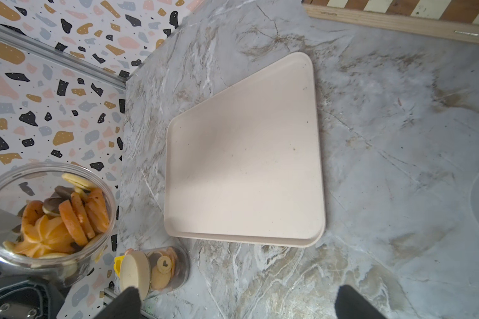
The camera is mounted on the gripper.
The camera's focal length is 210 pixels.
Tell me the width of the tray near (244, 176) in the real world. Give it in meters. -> Measured across, the tray near (244, 176) comes to 0.271 meters.
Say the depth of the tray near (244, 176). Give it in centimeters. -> The tray near (244, 176) sits 36.8 centimeters from the camera.
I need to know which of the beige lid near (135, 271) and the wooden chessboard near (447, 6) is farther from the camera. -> Given the beige lid near (135, 271) and the wooden chessboard near (447, 6), the farther one from the lens is the beige lid.
